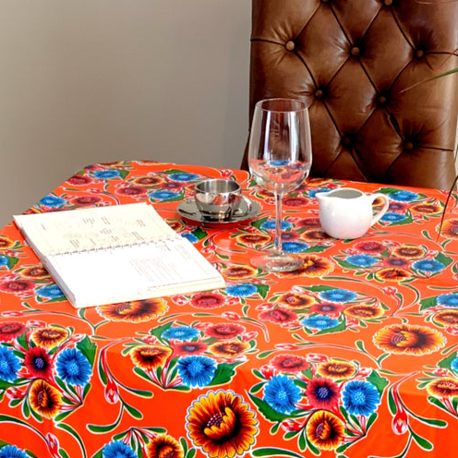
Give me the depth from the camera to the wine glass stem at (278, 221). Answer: The wine glass stem at (278, 221) sits about 1.83m away.
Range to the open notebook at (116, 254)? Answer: Depth: 1.80m.
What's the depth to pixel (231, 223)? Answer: I'd estimate 1.94m.
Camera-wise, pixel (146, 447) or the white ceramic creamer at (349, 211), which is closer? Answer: It's pixel (146, 447).
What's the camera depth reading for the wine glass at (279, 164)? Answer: Depth: 1.76m.
